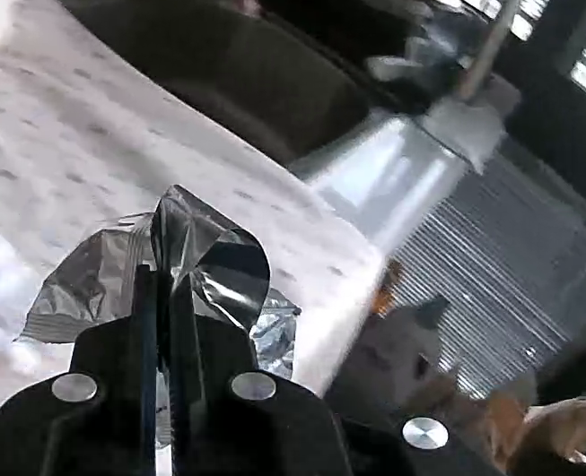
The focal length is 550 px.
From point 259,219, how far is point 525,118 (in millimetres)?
611

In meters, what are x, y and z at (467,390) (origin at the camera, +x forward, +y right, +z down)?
(1.035, 0.356, 0.306)

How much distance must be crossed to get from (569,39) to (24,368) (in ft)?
2.707

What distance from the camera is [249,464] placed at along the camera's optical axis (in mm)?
77

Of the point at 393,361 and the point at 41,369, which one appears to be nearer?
the point at 41,369

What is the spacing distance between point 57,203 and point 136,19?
1.309 ft

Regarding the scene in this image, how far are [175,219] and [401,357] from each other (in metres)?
0.934

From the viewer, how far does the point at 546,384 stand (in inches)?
38.90

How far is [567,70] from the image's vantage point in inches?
29.94

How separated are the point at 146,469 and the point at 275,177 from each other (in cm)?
37.2

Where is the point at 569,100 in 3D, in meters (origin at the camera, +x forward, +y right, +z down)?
(0.780, 0.449, -0.189)

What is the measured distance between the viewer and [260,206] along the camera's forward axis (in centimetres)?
40.7

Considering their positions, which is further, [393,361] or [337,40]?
[393,361]

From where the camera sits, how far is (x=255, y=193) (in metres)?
0.413

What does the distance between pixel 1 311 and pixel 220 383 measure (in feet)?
0.685

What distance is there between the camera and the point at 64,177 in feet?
1.135

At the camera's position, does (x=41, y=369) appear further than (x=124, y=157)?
No

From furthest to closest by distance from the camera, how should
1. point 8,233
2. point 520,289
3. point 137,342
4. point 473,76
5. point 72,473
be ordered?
point 520,289 > point 473,76 > point 8,233 > point 137,342 > point 72,473

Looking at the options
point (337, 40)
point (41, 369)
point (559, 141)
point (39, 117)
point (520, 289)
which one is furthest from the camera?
point (520, 289)

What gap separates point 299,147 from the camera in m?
0.724

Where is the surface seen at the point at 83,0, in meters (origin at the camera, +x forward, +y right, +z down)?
(0.548, -0.230, -0.267)

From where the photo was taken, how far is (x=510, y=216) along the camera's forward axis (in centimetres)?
91.4

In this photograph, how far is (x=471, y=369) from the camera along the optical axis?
1.065 metres
